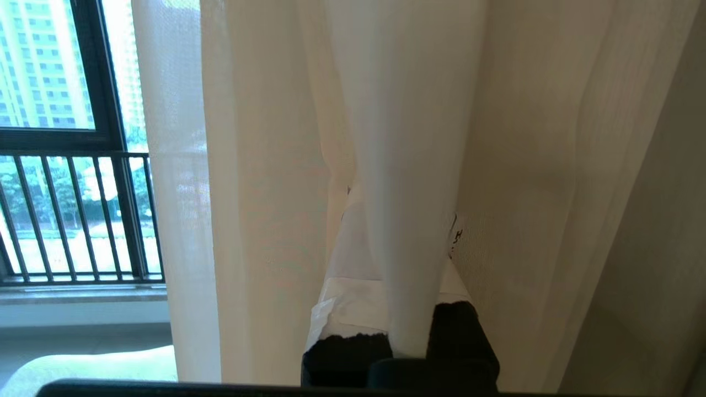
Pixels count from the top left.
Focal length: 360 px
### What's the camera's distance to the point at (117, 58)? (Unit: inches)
The point at (117, 58) sits about 66.5 inches away.

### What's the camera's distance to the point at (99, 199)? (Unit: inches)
The point at (99, 199) sits about 76.5 inches away.

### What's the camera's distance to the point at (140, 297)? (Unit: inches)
The point at (140, 297) sits about 81.2 inches away.

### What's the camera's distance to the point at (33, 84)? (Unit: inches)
The point at (33, 84) sits about 66.6 inches away.

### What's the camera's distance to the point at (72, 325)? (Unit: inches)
The point at (72, 325) sits about 80.5 inches away.

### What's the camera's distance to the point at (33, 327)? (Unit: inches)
The point at (33, 327) sits about 79.3 inches away.

